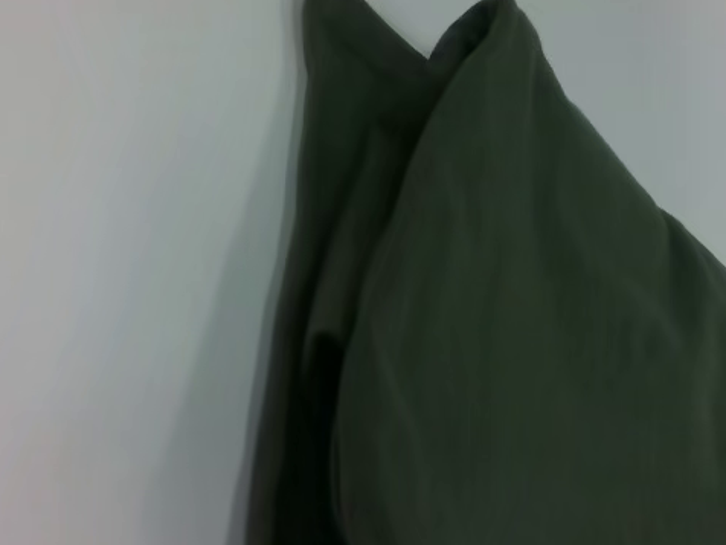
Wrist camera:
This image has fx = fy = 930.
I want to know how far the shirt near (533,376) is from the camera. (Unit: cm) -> Looks like 27.2 centimetres.
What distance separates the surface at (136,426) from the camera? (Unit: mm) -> It's about 194 millimetres away.
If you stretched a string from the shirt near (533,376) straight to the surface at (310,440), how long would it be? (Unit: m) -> 0.085 metres or so.
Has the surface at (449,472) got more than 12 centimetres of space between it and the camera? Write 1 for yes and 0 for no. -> 1
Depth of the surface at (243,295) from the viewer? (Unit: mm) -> About 231 millimetres from the camera.
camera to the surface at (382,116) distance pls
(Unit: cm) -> Somewhere near 28.1 centimetres.
